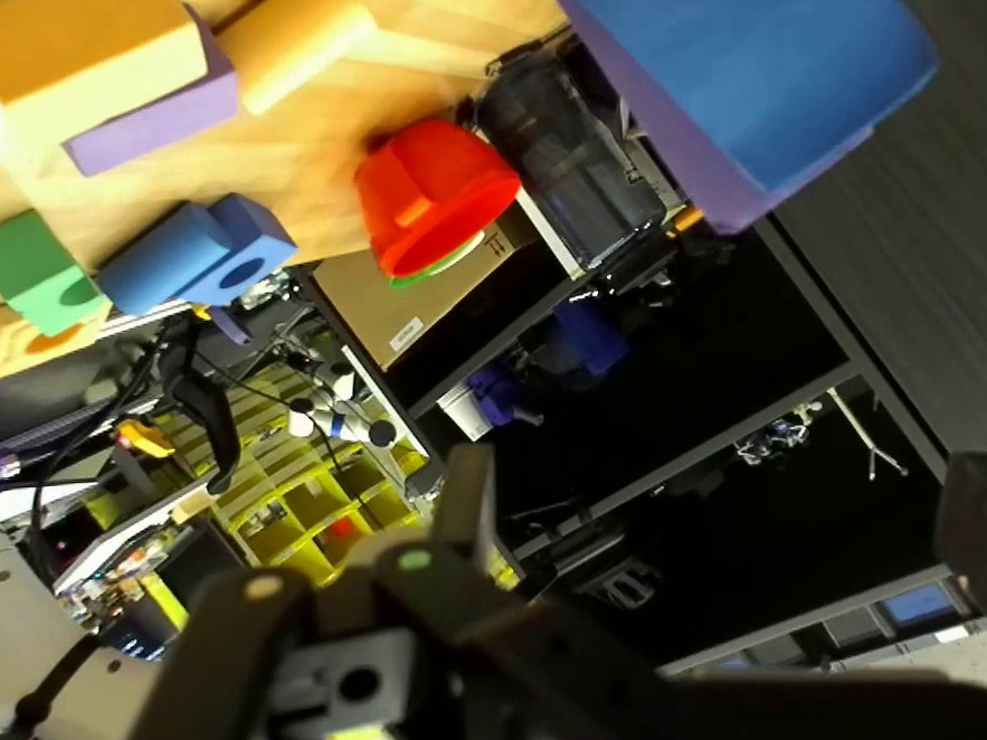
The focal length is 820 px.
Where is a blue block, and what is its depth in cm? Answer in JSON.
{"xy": [183, 245], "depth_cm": 52.1}
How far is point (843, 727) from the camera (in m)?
0.09
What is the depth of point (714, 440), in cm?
141.0
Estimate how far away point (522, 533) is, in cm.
170.4
